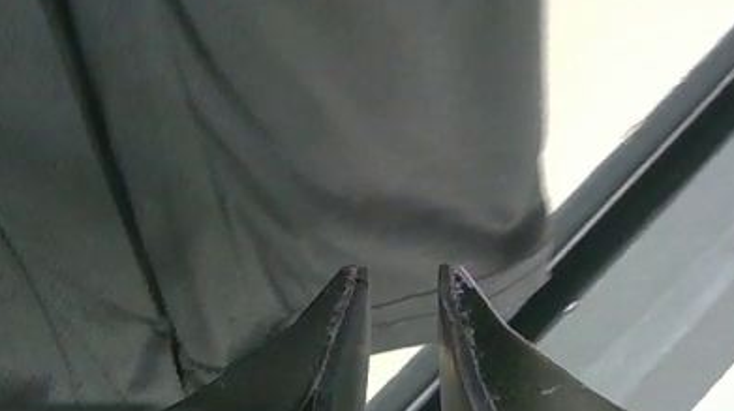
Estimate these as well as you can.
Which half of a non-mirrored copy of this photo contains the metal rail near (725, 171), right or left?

Right

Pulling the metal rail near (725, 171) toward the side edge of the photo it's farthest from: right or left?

Left

